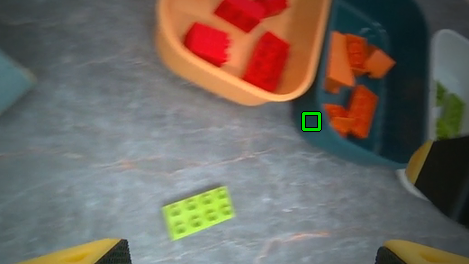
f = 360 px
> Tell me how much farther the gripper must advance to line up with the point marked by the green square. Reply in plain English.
26.9cm along the approach axis.
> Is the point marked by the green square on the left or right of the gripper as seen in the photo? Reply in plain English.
The point marked by the green square? right.
